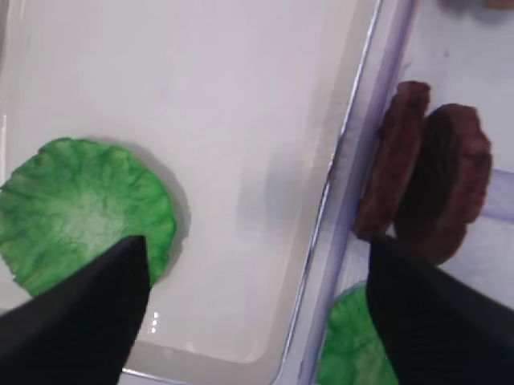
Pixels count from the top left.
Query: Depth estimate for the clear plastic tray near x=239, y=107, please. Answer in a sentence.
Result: The clear plastic tray near x=239, y=107 sits 27.5 centimeters from the camera.
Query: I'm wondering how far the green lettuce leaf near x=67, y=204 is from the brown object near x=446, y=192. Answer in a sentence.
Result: The estimated distance from the green lettuce leaf near x=67, y=204 to the brown object near x=446, y=192 is 23.4 centimeters.
